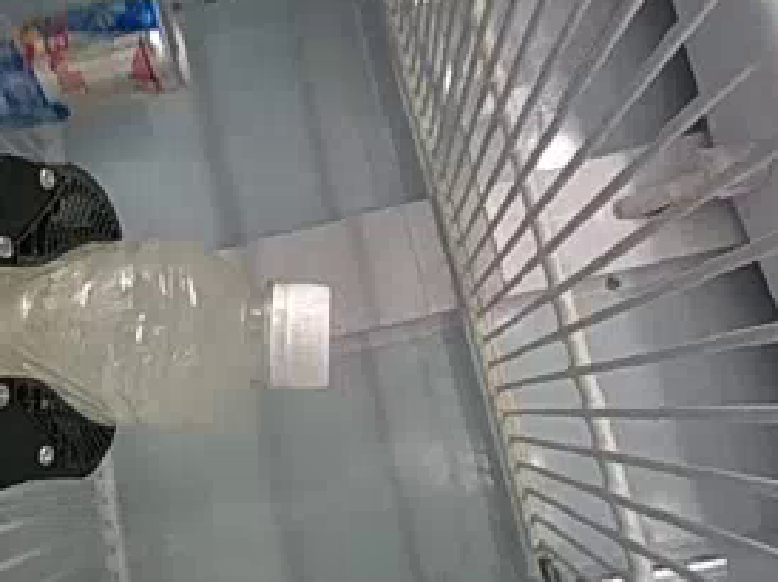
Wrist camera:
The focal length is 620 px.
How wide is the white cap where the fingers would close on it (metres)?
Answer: 0.015 m.
